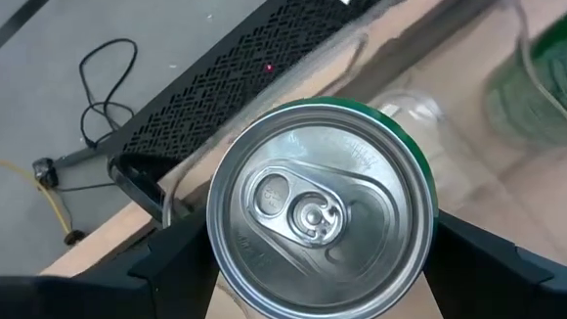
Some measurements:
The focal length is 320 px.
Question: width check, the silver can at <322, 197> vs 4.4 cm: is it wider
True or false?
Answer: true

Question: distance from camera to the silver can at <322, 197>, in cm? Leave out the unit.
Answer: 7.7

